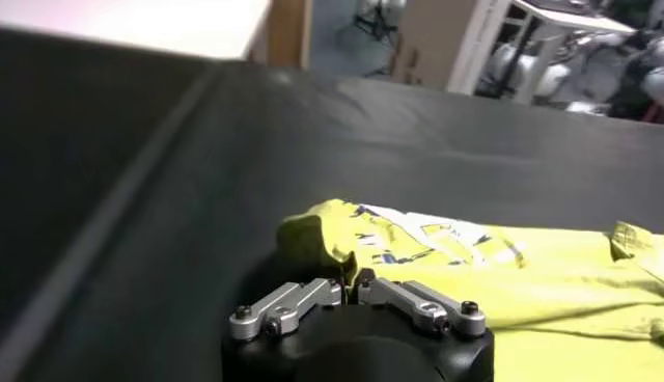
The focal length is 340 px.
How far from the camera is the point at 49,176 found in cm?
39.3

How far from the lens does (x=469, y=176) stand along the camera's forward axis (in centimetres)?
47.7

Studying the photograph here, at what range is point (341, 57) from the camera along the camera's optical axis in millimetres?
2939

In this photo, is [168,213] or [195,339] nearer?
[195,339]

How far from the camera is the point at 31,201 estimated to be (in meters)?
0.361

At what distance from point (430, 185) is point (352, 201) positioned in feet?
0.377

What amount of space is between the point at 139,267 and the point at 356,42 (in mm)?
3328

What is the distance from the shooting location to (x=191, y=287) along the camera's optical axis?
1.008 ft

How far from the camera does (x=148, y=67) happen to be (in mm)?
630

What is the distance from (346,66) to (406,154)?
2496 millimetres

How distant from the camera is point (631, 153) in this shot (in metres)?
0.566

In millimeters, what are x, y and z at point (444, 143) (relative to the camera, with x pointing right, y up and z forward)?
(175, 76, 535)

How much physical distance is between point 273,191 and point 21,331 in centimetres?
25.2

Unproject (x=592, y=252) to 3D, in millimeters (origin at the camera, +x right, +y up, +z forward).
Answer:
(274, -64, 356)

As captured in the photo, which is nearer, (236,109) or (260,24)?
(236,109)

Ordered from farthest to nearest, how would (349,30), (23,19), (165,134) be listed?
(349,30), (23,19), (165,134)

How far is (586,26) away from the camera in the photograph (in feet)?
4.139
